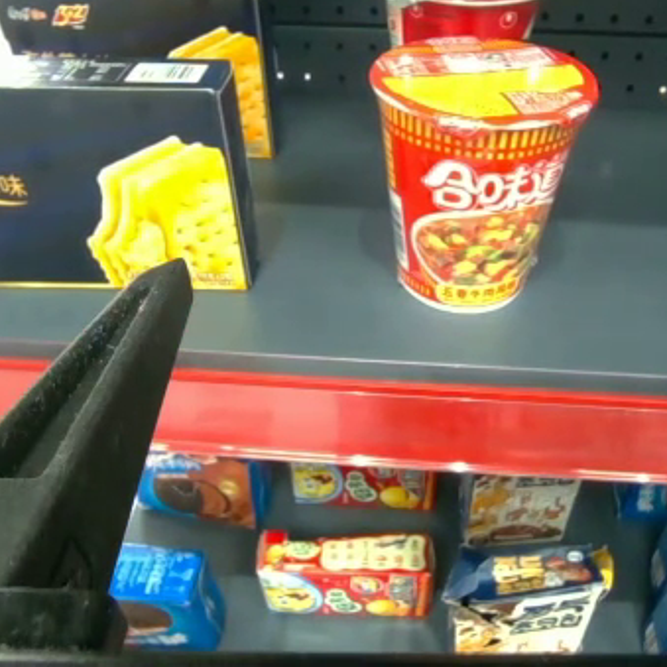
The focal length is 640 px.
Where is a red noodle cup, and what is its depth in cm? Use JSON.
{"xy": [488, 99], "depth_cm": 24.1}
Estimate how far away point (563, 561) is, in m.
0.471
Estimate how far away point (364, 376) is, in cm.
27.6
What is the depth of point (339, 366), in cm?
27.6
